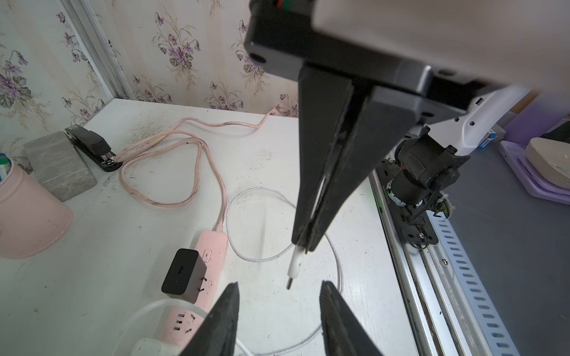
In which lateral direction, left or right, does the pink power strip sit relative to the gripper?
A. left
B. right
A. left
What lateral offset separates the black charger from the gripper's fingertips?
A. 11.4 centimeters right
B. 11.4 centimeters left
B. 11.4 centimeters left
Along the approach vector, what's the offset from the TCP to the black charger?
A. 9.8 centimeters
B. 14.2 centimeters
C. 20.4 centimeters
A. 9.8 centimeters
